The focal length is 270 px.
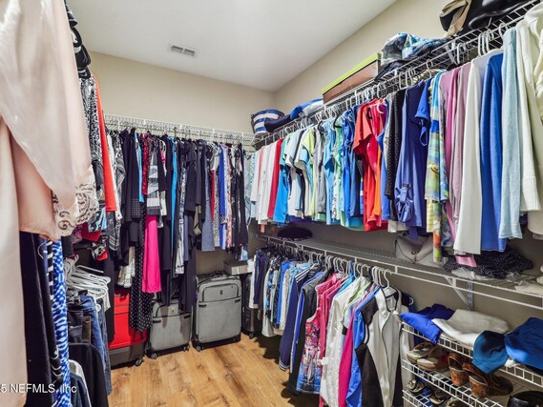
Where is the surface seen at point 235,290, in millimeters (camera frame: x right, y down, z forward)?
(-352, 853, 2698)

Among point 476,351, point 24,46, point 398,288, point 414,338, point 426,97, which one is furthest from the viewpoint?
point 398,288

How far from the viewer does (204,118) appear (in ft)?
10.0

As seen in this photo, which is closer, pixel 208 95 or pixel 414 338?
pixel 414 338

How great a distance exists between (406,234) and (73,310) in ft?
5.71

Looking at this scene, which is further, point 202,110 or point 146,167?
point 202,110

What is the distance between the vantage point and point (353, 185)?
1.58m

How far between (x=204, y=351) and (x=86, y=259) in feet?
4.37

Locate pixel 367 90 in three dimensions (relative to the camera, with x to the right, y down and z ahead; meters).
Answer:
(0.60, -0.71, 1.70)

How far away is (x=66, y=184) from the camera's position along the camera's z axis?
508 millimetres

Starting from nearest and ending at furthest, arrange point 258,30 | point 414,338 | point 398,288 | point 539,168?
1. point 539,168
2. point 414,338
3. point 398,288
4. point 258,30

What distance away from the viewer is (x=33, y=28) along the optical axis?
1.61 ft

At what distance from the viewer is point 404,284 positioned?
1.80 meters

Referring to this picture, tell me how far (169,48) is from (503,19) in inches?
95.6

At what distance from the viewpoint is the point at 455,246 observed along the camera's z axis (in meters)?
1.03

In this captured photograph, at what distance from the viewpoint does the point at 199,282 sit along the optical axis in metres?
2.62

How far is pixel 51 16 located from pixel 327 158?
58.8 inches

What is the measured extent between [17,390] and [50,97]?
0.50 meters

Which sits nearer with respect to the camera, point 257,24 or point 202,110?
point 257,24

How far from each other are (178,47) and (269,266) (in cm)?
213

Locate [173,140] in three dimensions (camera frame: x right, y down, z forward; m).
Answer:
(-0.91, -0.58, 2.55)

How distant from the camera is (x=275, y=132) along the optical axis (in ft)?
9.16

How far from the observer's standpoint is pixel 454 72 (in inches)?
45.0
